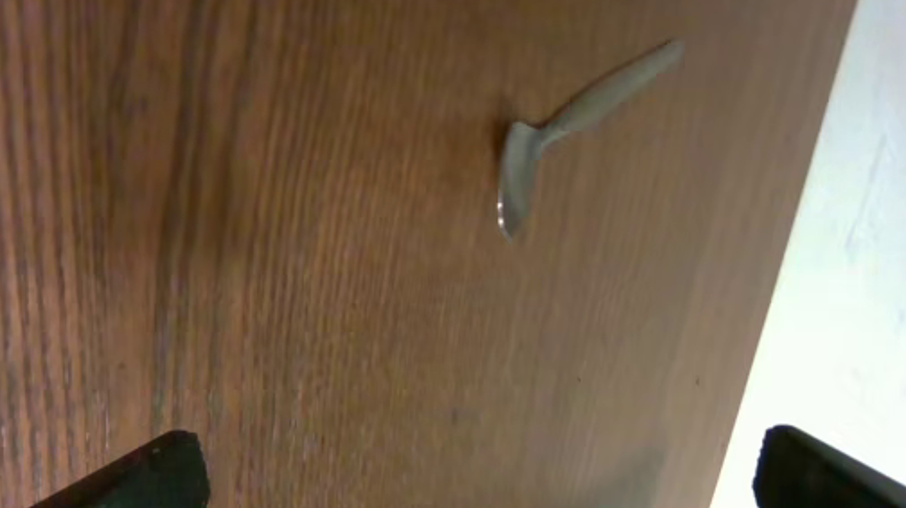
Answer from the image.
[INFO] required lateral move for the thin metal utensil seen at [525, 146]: right
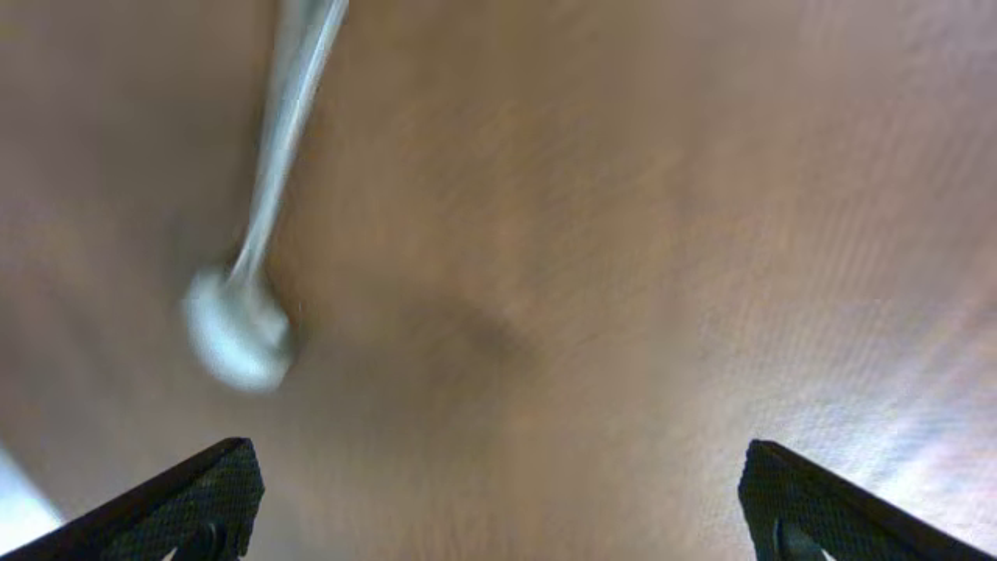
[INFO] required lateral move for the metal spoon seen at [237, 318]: left
